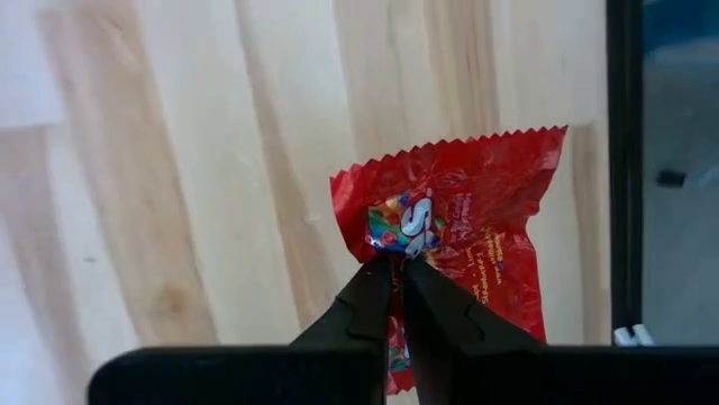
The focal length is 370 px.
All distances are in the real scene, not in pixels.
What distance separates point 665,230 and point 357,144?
19.4 centimetres

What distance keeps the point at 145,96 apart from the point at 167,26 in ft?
0.112

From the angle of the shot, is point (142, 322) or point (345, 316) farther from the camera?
point (142, 322)

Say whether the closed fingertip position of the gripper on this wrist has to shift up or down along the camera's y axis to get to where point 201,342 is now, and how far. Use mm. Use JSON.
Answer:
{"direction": "down", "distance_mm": 56}

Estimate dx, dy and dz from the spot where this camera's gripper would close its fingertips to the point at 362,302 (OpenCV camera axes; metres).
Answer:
(-0.010, 0.000, -0.036)

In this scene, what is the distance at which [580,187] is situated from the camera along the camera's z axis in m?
0.207

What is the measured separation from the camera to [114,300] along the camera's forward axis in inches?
7.47

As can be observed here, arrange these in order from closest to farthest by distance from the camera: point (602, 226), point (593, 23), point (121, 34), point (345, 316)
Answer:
point (345, 316) → point (121, 34) → point (593, 23) → point (602, 226)

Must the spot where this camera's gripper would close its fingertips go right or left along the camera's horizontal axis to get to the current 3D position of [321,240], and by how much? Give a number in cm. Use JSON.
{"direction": "left", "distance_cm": 3.2}

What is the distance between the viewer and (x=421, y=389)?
0.263 feet

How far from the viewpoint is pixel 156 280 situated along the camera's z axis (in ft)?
0.625

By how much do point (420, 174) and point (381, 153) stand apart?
0.096 metres

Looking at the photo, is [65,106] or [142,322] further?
[142,322]

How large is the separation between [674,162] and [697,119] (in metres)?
0.026

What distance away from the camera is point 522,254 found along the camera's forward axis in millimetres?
117

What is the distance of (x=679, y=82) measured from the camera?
0.200 metres

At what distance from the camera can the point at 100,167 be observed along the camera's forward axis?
6.96 inches

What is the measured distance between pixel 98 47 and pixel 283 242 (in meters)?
0.126

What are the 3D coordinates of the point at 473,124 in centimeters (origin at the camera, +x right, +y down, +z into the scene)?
(5.9, -4.4, 19.3)

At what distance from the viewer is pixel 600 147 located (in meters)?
0.203

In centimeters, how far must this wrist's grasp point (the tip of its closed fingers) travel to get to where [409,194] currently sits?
2.6

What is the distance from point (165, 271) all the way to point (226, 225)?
0.041 metres

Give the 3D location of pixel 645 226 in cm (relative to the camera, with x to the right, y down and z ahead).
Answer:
(16.9, 1.2, 21.6)

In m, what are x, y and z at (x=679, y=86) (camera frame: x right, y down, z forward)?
(0.176, -0.067, 0.201)

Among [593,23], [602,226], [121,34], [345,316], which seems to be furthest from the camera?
[602,226]

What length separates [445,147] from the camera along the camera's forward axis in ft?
0.319

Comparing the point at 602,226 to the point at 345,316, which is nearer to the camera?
the point at 345,316
